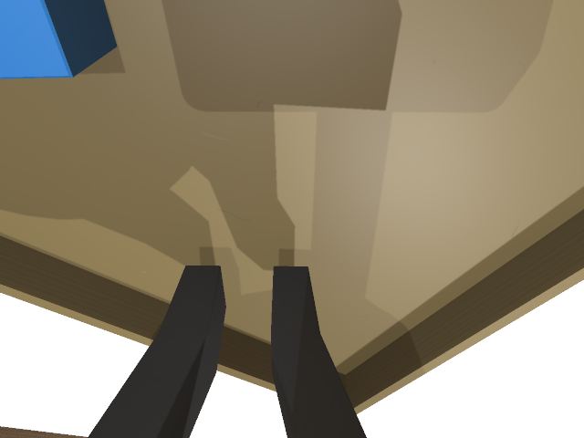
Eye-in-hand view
The approach-axis offset between the TCP and point column 480, row 63 is 1.2 centimetres.
Moving straight along its axis, the tool tip reaches the level of point column 262, row 68 after 1.3 centimetres.
Depth-wise, along the approach, point column 438, row 127 lies in front of the fingers by 1.1 centimetres.
The gap from the gripper tips to the block is around 7.5 centimetres.
In the left-right direction, point column 262, row 68 is displaced from the claw by 0.6 centimetres right.
In this image, point column 480, row 63 sits on the gripper's right.
